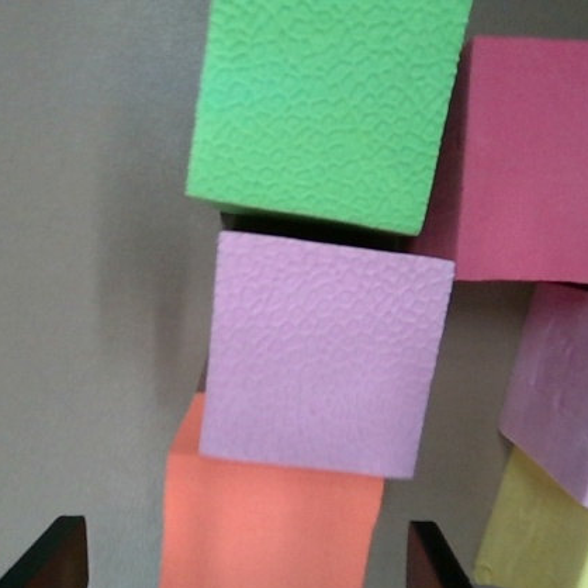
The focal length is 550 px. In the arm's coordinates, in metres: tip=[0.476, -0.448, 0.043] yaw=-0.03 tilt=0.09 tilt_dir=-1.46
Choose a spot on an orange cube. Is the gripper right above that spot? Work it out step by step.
Orange cube: pixel (266, 564)
Going straight down, the gripper lands at: (248, 549)
Offset right in the picture ≈ 0.006 m
Offset up in the picture ≈ 0.001 m
Picture right, in the arm's axes = (cos(yaw), sin(yaw)) = (cos(-0.03), sin(-0.03)) = (1.000, -0.030)
Picture up, in the arm's axes = (-sin(yaw), cos(yaw)) = (0.030, 1.000)
Move = offset right * picture right + offset up * picture up = 0.006 * (1.000, -0.030) + 0.001 * (0.030, 1.000) = (0.006, 0.001) m
New position = tip + move = (0.476, -0.448) + (0.006, 0.001) = (0.482, -0.447) m
Distance to move = sqrt(0.006^2 + 0.001^2) = 0.006 m
Lined up (within 0.02 m)? 0.006 < 0.02, so yes
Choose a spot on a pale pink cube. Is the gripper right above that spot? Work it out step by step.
Pale pink cube: pixel (321, 352)
Going straight down, the gripper lands at: (248, 549)
Offset right in the picture ≈ 0.022 m
Offset up in the picture ≈ 0.063 m
Picture right, in the arm's axes = (cos(yaw), sin(yaw)) = (cos(-0.03), sin(-0.03)) = (1.000, -0.030)
Picture up, in the arm's axes = (-sin(yaw), cos(yaw)) = (0.030, 1.000)
Move = offset right * picture right + offset up * picture up = 0.022 * (1.000, -0.030) + 0.063 * (0.030, 1.000) = (0.024, 0.062) m
New position = tip + move = (0.476, -0.448) + (0.024, 0.062) = (0.500, -0.386) m
Distance to move = sqrt(0.024^2 + 0.062^2) = 0.066 m
Lined up (within 0.02 m)? 0.066 >= 0.02, so no
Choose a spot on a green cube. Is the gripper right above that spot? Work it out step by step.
Green cube: pixel (321, 104)
Going straight down, the gripper lands at: (248, 549)
Offset right in the picture ≈ 0.022 m
Offset up in the picture ≈ 0.123 m
Picture right, in the arm's axes = (cos(yaw), sin(yaw)) = (cos(-0.03), sin(-0.03)) = (1.000, -0.030)
Picture up, in the arm's axes = (-sin(yaw), cos(yaw)) = (0.030, 1.000)
Move = offset right * picture right + offset up * picture up = 0.022 * (1.000, -0.030) + 0.123 * (0.030, 1.000) = (0.026, 0.122) m
New position = tip + move = (0.476, -0.448) + (0.026, 0.122) = (0.502, -0.326) m
Distance to move = sqrt(0.026^2 + 0.122^2) = 0.125 m
Lined up (within 0.02 m)? 0.125 >= 0.02, so no
